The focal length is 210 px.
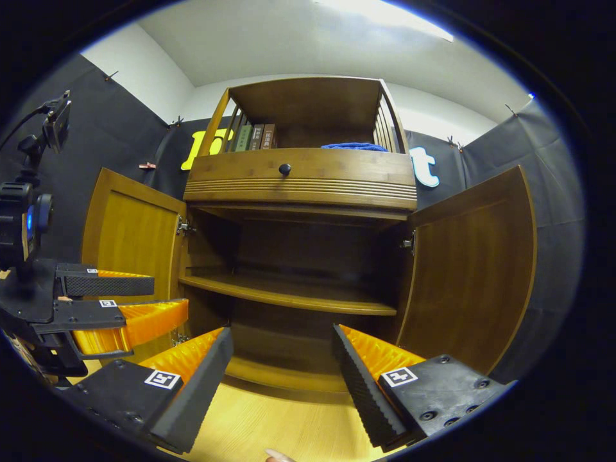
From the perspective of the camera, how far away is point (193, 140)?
96.6 centimetres

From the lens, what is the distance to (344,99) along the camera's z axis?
0.65m

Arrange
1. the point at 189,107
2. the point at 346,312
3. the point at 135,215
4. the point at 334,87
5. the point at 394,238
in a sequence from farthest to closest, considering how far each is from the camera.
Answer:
the point at 189,107
the point at 334,87
the point at 394,238
the point at 346,312
the point at 135,215

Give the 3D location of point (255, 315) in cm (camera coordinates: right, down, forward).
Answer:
(-20.3, 39.0, 74.8)

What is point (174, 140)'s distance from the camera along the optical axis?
964 mm

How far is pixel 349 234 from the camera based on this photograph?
0.77 metres

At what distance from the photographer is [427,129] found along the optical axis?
3.593 ft

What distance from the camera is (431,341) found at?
22.8 cm

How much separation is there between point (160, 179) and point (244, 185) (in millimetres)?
832

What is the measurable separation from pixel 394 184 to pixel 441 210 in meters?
0.14

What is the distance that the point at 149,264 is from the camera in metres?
0.32

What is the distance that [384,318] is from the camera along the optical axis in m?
0.43

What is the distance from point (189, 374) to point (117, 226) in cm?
32.3

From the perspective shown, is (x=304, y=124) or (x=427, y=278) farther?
(x=304, y=124)

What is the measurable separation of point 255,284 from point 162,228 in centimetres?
31.6

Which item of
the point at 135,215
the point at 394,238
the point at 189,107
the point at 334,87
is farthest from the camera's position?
the point at 189,107

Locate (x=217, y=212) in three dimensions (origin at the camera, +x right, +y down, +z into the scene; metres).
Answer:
(-0.252, -0.060, 0.536)

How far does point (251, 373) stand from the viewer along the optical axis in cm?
42.6

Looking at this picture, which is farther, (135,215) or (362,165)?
(362,165)

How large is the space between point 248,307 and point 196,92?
7.493 ft

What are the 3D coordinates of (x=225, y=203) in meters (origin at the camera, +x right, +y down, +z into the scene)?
(-0.189, -0.075, 0.443)

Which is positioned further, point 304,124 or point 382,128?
point 304,124

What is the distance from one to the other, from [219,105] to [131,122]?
0.66 metres
